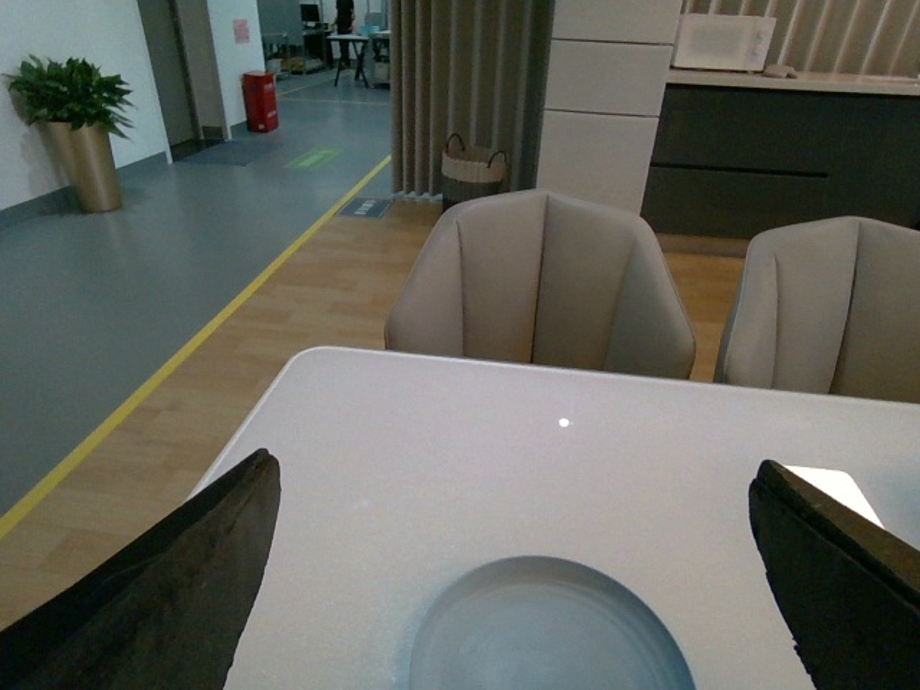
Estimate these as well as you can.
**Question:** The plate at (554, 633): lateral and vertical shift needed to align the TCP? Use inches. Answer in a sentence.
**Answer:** I'd say 2.6 inches to the right and 13.3 inches down.

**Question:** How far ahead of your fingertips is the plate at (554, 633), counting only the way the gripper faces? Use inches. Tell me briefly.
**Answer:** 7.6 inches.

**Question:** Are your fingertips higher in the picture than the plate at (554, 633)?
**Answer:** Yes.

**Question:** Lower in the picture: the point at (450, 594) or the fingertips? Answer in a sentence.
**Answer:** In the picture, the point at (450, 594) appears lower than the fingertips.

